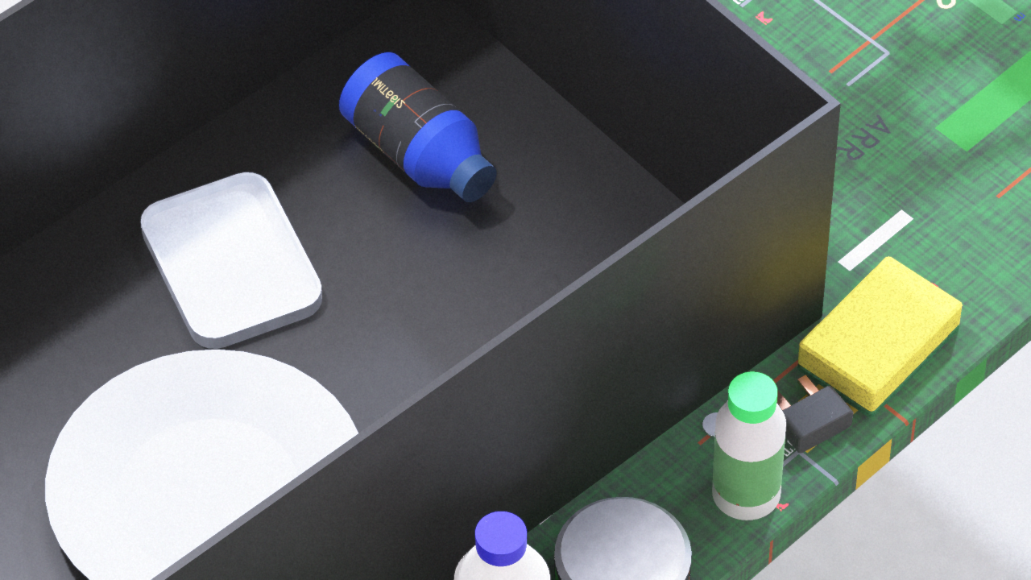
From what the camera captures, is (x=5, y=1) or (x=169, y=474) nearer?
(x=169, y=474)

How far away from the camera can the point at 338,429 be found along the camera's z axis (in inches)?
100.30

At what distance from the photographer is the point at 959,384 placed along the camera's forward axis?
8.522ft

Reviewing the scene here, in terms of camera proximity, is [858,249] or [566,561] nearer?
[566,561]

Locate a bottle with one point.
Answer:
(416, 127)

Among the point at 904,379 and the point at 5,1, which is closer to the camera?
the point at 904,379

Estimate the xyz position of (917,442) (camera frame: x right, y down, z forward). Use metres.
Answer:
(0.346, 0.131, 3.430)

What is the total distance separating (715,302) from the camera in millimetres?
2501

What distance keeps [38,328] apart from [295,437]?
19.6cm

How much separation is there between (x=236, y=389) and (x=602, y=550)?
273 millimetres

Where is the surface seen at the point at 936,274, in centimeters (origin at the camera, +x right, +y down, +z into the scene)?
(27.9, -1.0, 264.3)

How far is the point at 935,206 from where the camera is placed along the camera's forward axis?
267.8 centimetres

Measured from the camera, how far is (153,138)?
2.690m

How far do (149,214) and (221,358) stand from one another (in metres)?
0.139

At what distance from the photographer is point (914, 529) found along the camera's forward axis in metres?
3.376

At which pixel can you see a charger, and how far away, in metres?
[814,416], 2.553 metres

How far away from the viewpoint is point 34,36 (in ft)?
8.292

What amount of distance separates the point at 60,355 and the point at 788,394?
18.70 inches

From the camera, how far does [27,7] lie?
98.57 inches
